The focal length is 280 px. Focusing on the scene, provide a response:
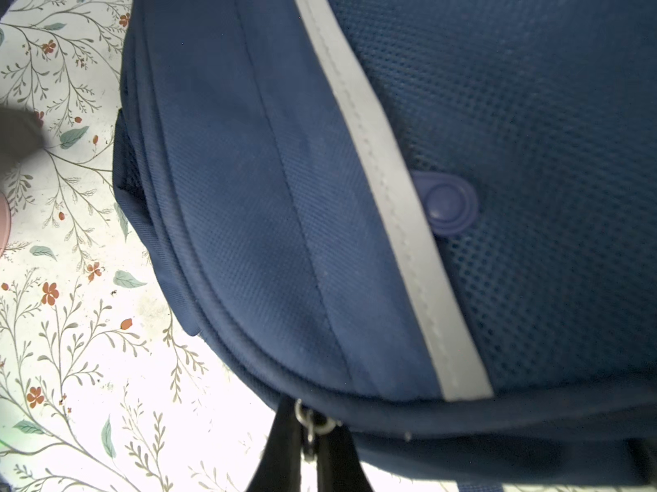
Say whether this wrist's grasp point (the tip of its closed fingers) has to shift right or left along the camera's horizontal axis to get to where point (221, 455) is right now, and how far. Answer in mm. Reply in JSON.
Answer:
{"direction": "left", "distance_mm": 68}

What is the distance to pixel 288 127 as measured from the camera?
7.4 centimetres

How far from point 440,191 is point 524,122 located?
24mm

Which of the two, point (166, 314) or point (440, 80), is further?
point (166, 314)

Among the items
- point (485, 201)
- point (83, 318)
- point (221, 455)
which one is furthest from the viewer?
point (83, 318)

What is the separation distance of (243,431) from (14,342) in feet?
0.71

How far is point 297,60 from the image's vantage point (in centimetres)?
7.3

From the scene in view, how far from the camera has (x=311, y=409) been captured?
7.4 cm

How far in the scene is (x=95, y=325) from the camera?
0.708 feet

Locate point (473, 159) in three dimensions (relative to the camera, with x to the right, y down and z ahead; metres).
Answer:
(0.033, -0.019, 0.064)

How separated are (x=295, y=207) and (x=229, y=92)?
4.1cm

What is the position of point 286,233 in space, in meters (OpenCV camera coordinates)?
(-0.012, -0.003, 0.074)

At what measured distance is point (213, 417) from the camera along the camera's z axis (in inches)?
7.69

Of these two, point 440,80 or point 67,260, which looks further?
point 67,260

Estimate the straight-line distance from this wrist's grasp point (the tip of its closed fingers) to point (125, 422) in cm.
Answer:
19.7

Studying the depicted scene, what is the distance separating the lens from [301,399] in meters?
0.07

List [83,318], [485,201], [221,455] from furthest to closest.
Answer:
1. [83,318]
2. [221,455]
3. [485,201]

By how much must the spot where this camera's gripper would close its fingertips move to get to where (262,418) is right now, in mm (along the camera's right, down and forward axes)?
(-40, 63, 96)

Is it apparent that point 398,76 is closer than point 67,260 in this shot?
Yes

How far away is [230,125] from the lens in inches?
3.17

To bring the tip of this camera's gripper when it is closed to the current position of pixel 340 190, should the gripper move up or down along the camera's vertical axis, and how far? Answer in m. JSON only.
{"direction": "up", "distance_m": 0.061}

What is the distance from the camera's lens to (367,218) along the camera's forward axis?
0.213ft

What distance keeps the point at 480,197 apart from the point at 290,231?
4.6 cm

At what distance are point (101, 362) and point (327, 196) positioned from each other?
0.821 feet

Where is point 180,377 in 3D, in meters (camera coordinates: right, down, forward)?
(-0.111, 0.092, 0.202)

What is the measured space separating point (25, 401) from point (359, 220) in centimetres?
32.2

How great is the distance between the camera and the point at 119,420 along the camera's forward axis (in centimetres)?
20.3
